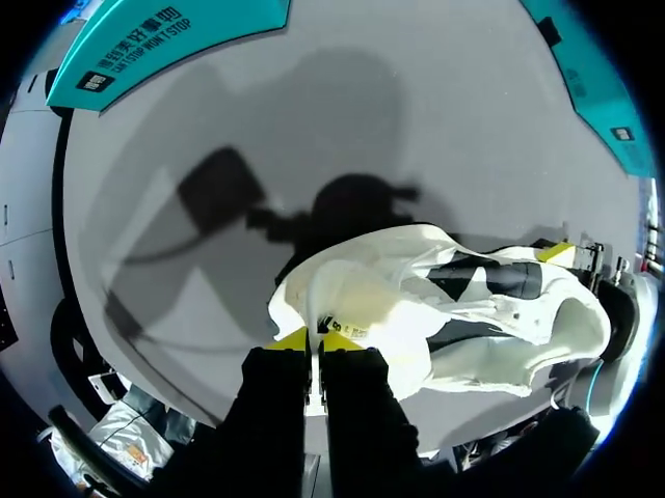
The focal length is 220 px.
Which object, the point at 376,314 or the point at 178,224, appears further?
the point at 178,224

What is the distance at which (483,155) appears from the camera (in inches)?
5.66

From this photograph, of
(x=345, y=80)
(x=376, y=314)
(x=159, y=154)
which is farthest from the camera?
(x=159, y=154)

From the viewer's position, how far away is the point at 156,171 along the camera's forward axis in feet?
0.60

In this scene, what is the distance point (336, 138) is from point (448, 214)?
0.11m

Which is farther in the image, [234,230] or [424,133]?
[234,230]

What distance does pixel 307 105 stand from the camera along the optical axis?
154 millimetres

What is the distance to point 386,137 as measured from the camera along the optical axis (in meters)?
0.15

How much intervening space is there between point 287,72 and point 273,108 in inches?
1.57

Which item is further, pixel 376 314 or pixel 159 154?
pixel 159 154

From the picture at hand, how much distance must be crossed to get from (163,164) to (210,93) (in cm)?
9.0

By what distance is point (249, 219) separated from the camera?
0.594 feet

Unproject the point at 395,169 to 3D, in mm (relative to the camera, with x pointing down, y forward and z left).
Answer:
(-62, 159, -55)

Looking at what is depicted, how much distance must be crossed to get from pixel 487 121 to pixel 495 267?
13.5 centimetres

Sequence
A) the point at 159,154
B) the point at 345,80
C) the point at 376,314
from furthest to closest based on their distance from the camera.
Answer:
the point at 159,154 > the point at 345,80 > the point at 376,314

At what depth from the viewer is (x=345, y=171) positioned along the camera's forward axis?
0.16 meters

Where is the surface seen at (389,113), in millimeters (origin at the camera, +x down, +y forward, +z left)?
(-109, 148, -52)

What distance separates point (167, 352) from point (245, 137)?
12.47 inches

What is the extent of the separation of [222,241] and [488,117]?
27.7 centimetres

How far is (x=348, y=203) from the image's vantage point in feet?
0.55

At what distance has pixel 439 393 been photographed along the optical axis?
20.4cm

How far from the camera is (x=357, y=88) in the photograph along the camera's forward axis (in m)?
0.15

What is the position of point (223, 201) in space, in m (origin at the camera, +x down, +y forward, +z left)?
(-0.042, 0.180, 0.091)
